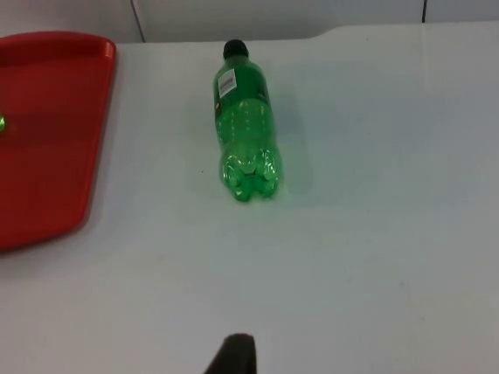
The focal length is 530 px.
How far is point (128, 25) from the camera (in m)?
0.774
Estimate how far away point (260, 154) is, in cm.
51.5
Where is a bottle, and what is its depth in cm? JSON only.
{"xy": [251, 161], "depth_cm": 50.8}
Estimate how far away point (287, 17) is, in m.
0.745
